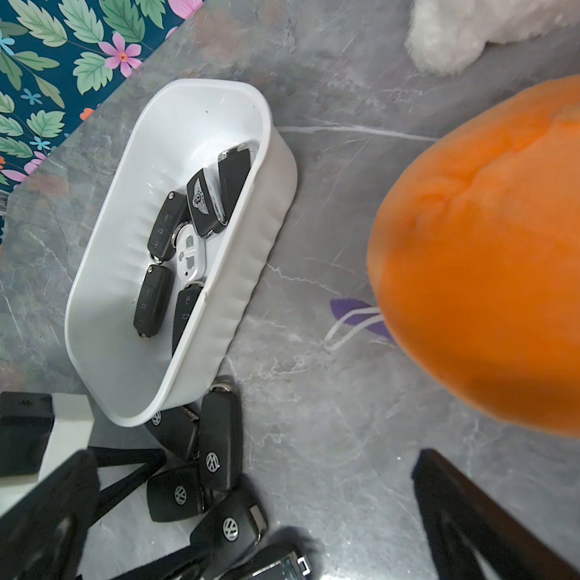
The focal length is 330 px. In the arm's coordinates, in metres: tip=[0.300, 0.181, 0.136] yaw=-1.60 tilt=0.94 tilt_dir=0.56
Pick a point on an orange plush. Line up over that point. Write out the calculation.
Orange plush: pixel (540, 252)
Where the gripper would land: (374, 425)
Offset right in the picture ≈ 0.077 m
Offset up in the picture ≈ 0.056 m
Picture right, in the arm's axes = (cos(yaw), sin(yaw)) = (cos(-1.60), sin(-1.60)) = (-0.029, -1.000)
Picture up, in the arm's axes = (-sin(yaw), cos(yaw)) = (1.000, -0.029)
Move = offset right × picture right + offset up × picture up = 0.077 × (-0.029, -1.000) + 0.056 × (1.000, -0.029) = (0.054, -0.079) m
Goal = tip + move = (0.300, 0.181) + (0.054, -0.079) = (0.354, 0.102) m
Length of the move = √(0.054² + (-0.079)²) = 0.096 m
Already lined up (within 0.02 m)? 0.096 ≥ 0.02, so no
